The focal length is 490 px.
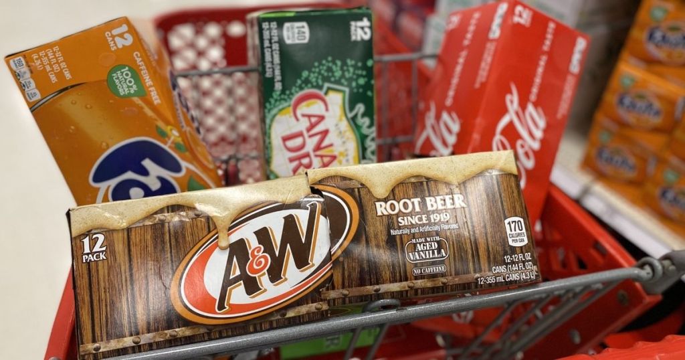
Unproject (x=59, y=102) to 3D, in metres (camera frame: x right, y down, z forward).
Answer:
(-0.36, -0.10, 0.61)

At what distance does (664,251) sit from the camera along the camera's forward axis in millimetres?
1078

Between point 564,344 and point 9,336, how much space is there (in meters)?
1.06

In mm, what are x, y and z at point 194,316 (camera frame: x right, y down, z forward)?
(-156, 144, 513)

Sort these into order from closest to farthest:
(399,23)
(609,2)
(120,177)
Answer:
(120,177), (609,2), (399,23)

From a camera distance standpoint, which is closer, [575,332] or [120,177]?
[120,177]

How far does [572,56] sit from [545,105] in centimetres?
10

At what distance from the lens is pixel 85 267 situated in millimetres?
508

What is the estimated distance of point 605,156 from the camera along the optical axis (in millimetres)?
1291

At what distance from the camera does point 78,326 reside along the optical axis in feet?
1.64

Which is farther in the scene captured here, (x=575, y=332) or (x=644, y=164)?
(x=644, y=164)

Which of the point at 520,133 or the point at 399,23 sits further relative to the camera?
the point at 399,23

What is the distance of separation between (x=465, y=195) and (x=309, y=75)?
1.08ft

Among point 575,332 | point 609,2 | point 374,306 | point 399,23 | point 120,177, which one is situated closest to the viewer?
point 374,306

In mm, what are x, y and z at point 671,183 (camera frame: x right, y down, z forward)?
(766, 7, 1131)

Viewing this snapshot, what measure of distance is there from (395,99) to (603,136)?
0.57 m

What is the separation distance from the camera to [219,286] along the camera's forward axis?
0.53m

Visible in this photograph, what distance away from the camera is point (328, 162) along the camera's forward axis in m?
0.79

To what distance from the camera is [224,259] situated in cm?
53

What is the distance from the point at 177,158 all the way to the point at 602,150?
1.11m

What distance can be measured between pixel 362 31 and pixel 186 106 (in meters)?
0.31

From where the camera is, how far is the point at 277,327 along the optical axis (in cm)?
53

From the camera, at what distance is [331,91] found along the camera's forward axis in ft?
2.55
